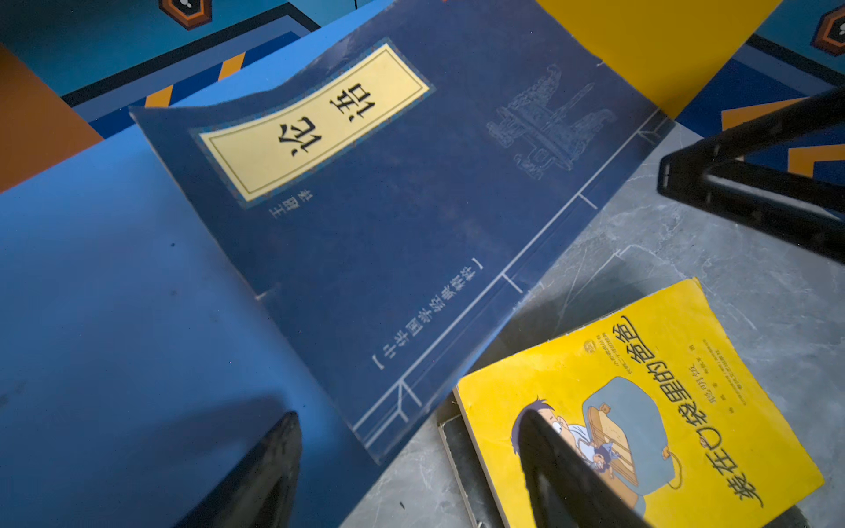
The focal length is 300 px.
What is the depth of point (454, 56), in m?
0.140
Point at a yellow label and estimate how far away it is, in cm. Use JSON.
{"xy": [265, 151], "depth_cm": 11.3}
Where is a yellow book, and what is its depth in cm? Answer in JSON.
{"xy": [644, 389], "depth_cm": 21.5}
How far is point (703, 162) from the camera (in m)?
0.111
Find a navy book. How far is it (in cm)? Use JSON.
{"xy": [391, 189], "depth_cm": 11.5}
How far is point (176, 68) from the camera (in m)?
0.306
